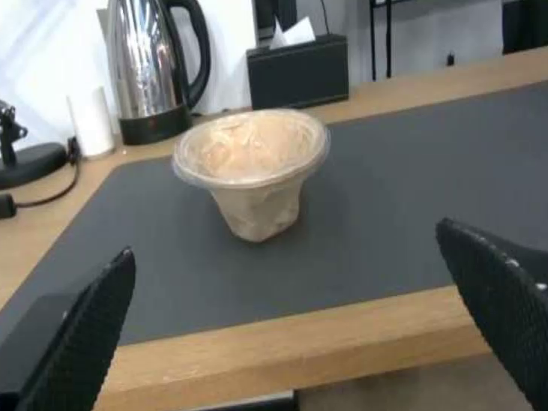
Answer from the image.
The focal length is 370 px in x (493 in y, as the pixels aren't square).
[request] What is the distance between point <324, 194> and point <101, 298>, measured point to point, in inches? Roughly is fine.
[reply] Around 13 inches
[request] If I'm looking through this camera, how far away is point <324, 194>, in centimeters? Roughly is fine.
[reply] Around 41 centimeters
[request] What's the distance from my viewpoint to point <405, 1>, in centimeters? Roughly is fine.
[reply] Around 279 centimeters
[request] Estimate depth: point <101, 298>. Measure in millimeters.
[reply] Around 95 millimeters
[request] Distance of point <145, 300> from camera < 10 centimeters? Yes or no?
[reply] No
